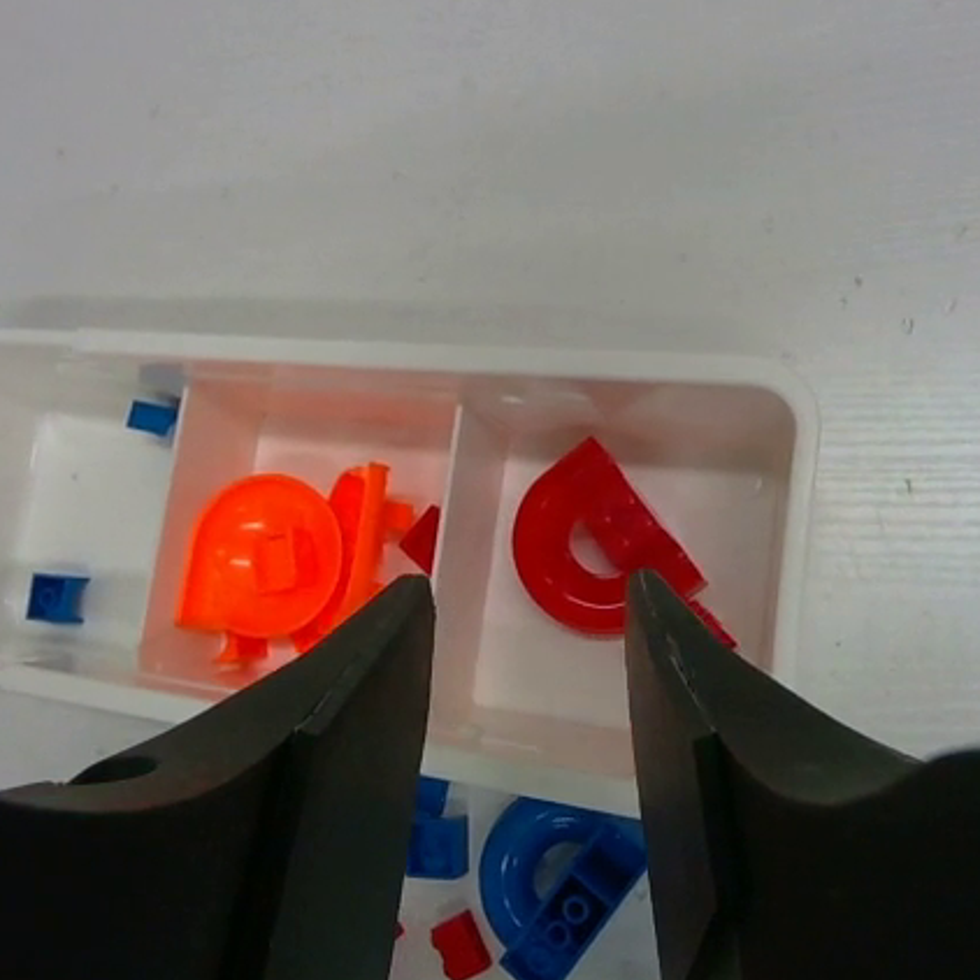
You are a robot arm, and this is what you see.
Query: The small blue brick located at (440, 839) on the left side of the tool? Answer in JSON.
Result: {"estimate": true}
